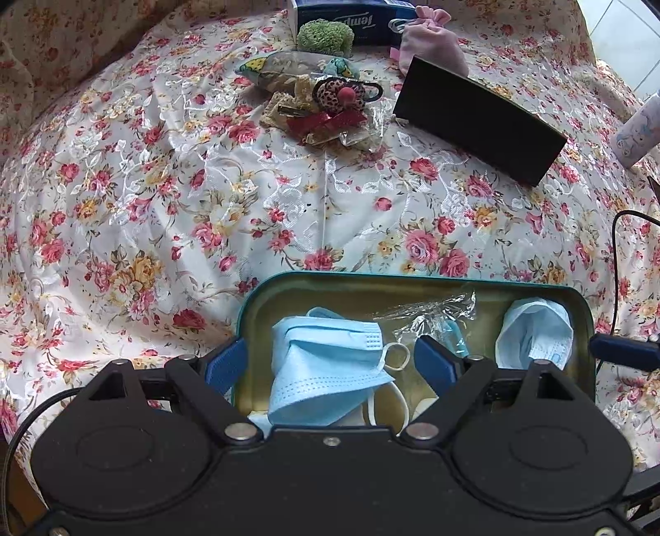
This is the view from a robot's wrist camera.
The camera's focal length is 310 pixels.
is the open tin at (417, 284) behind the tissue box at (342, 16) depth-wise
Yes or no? No.
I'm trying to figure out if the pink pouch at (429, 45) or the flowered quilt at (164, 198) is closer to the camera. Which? flowered quilt
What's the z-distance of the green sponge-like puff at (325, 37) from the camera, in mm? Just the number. 256
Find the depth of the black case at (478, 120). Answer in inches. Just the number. 9.5
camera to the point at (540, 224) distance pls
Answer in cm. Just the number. 25.4
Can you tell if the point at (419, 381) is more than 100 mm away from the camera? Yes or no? Yes.
